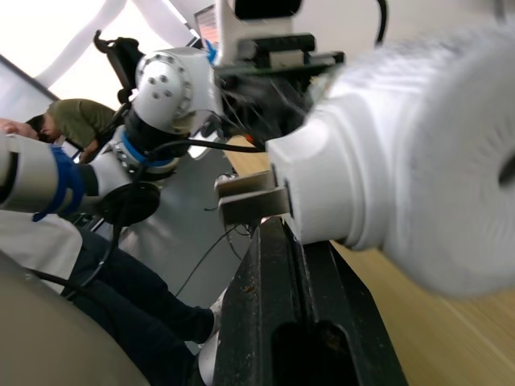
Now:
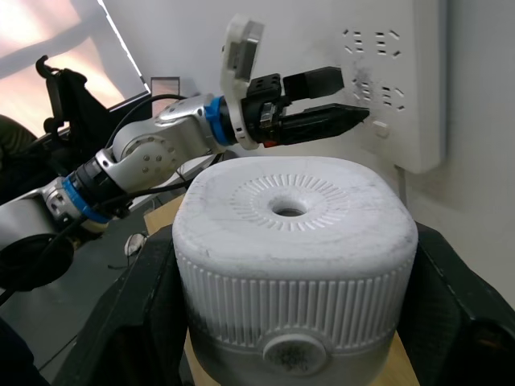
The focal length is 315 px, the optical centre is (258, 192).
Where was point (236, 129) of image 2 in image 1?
moved
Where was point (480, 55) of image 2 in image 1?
out of view
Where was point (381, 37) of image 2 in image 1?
out of view
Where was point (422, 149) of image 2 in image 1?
out of view
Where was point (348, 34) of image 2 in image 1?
out of view
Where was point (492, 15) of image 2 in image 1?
out of view
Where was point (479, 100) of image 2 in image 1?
out of view
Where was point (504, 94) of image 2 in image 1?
out of view
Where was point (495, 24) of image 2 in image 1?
out of view
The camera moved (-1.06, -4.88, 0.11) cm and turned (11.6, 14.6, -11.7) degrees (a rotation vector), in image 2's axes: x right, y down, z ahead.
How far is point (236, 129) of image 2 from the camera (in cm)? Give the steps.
In image 1: it moved, so can't triangulate
Depth ≈ 28.5 cm
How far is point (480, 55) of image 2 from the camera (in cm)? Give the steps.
In image 1: out of view, so can't triangulate
Depth ≈ 20.5 cm
